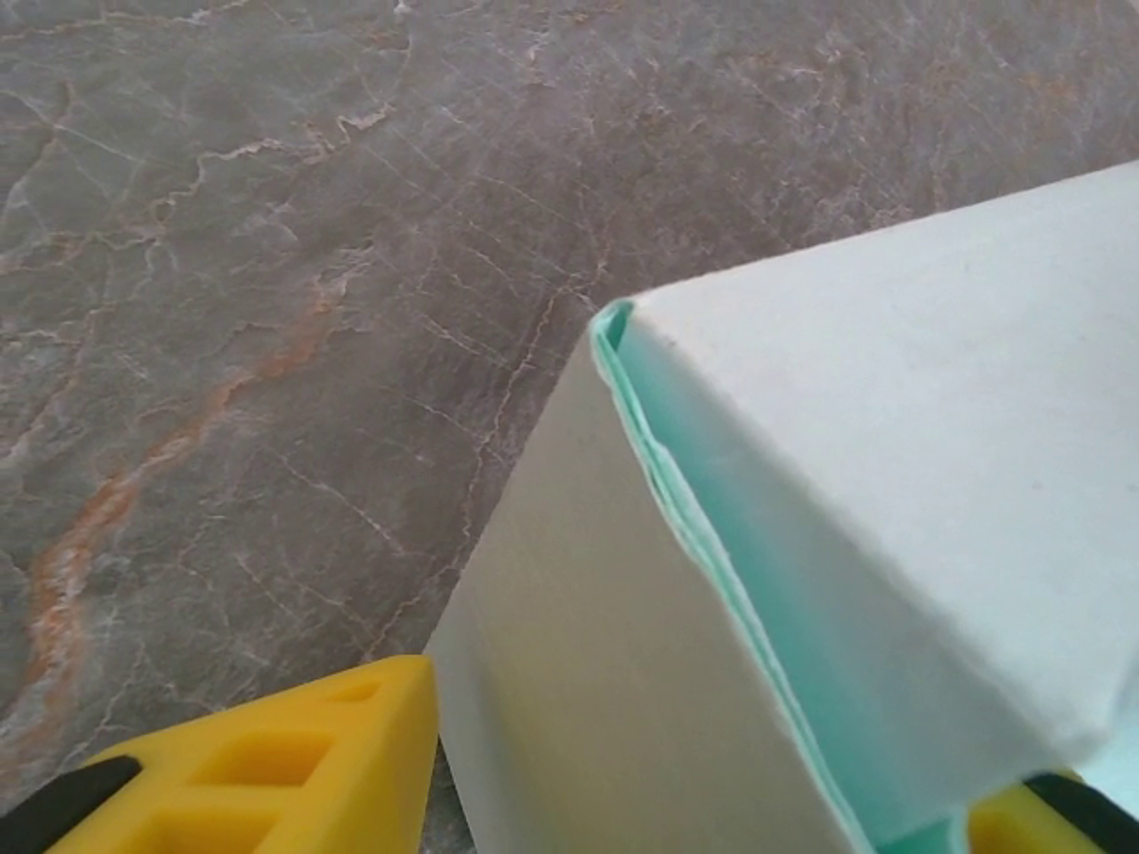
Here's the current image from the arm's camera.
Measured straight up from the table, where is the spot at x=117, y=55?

Roughly 0 mm

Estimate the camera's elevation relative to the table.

Roughly 138 mm

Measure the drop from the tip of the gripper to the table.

Roughly 48 mm

